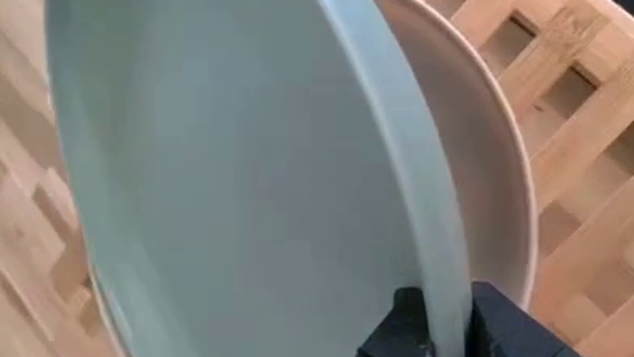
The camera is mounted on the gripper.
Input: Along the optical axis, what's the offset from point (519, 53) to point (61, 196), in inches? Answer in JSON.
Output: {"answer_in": 14.5}
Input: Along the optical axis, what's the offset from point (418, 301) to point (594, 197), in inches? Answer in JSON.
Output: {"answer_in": 2.5}
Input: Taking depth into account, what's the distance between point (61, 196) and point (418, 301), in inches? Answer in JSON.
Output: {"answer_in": 20.4}
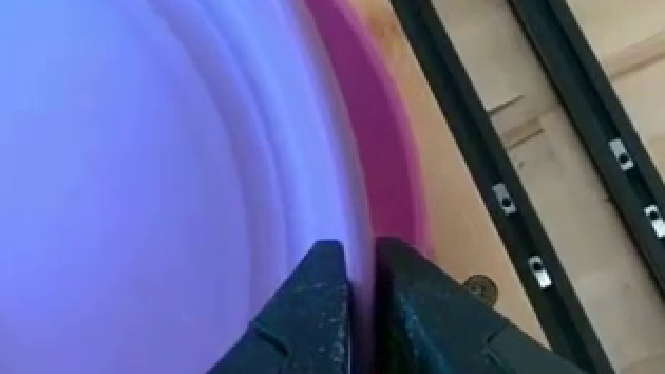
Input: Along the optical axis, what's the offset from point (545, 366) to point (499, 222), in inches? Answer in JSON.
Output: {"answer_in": 10.3}
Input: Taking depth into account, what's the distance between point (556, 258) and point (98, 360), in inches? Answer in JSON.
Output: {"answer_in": 9.0}
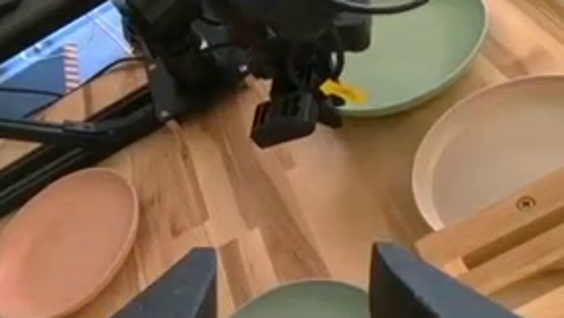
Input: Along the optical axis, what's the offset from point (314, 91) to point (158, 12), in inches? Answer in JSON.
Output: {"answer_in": 4.4}
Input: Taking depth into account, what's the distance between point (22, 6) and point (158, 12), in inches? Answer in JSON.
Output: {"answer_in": 19.6}
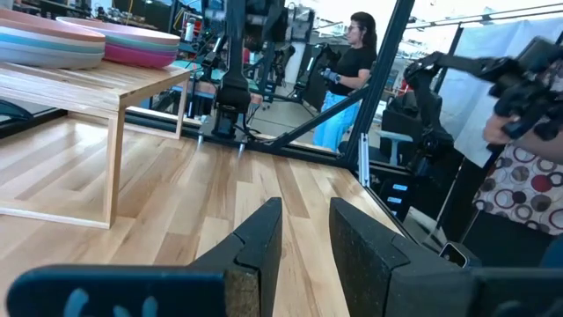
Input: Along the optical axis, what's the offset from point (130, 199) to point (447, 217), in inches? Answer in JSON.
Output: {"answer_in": 84.7}
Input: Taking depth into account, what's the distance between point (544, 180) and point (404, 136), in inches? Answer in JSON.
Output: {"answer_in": 33.0}
